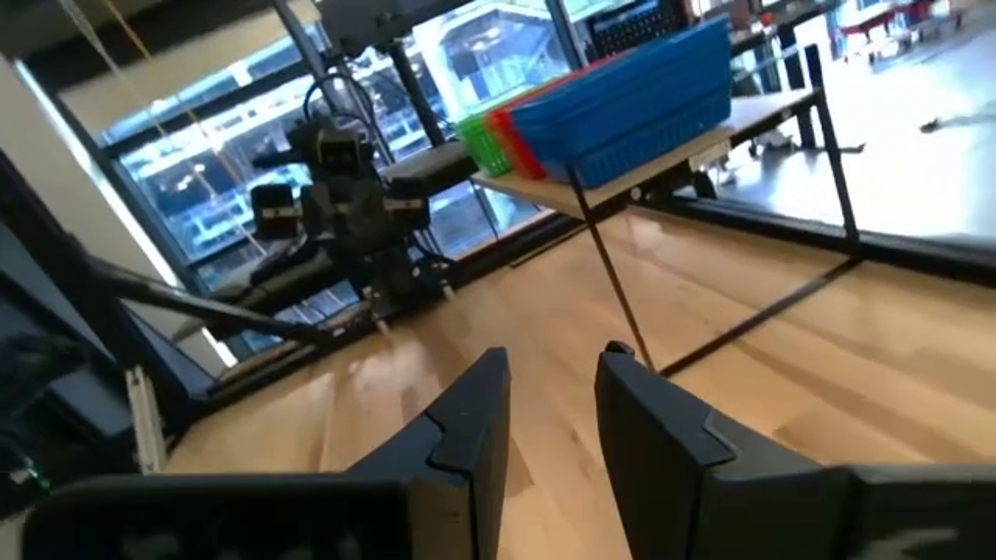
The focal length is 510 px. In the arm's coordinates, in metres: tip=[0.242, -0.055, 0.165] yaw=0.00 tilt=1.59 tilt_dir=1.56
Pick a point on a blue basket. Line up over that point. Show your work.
Blue basket: pixel (651, 140)
Spot straight below the gripper: below the picture
Gap right in the picture ~ 0.093 m
Gap up in the picture ~ 0.276 m
Picture right, in the arm's axes = (cos(yaw), sin(yaw)) = (cos(0.00), sin(0.00)) = (1.000, 0.000)
Picture up, in the arm's axes = (-sin(yaw), cos(yaw)) = (0.000, 1.000)
Move = gap right * picture right + gap up * picture up = 0.093 * (1.000, 0.000) + 0.276 * (0.000, 1.000) = (0.093, 0.276) m
Goal = tip + move = (0.242, -0.055) + (0.093, 0.276) = (0.335, 0.221) m
Length of the move = sqrt(0.093**2 + 0.276**2) = 0.291 m
Lined up before moving (within 0.02 m)? 0.291 >= 0.02, so no
